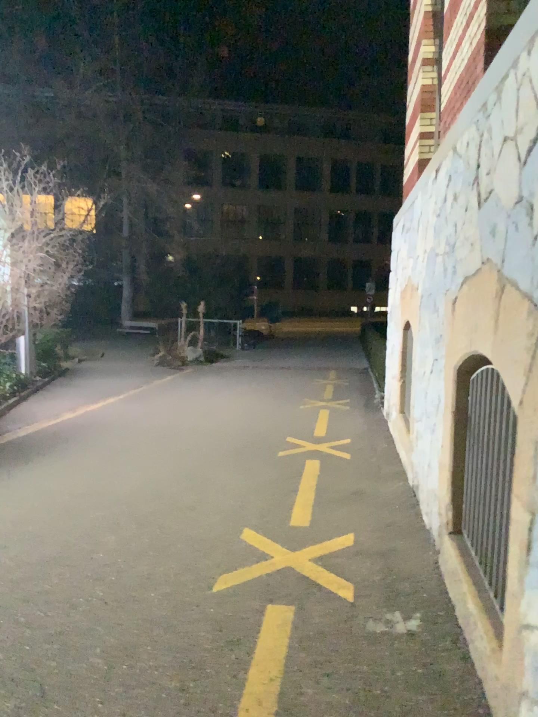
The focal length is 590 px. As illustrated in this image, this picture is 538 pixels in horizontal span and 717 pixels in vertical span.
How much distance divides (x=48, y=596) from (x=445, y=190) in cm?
333

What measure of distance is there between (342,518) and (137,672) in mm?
2162

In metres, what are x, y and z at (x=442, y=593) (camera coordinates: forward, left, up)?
(3.34, -0.99, -1.37)

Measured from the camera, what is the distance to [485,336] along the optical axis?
8.23ft

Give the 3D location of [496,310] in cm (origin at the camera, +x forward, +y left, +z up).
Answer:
(246, -95, 16)

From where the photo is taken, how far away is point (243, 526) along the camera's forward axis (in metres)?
4.34

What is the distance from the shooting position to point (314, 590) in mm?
3342

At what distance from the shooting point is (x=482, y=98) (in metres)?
2.50

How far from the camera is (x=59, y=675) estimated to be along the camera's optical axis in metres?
2.60

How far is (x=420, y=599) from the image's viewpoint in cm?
326

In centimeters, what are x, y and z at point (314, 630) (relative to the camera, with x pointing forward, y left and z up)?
(294, -23, -139)

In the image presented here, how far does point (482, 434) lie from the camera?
8.97 ft

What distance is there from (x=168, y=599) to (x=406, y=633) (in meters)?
1.28

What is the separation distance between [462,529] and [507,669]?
1220 millimetres

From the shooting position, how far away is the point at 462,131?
10.6ft

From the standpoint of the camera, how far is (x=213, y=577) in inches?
139
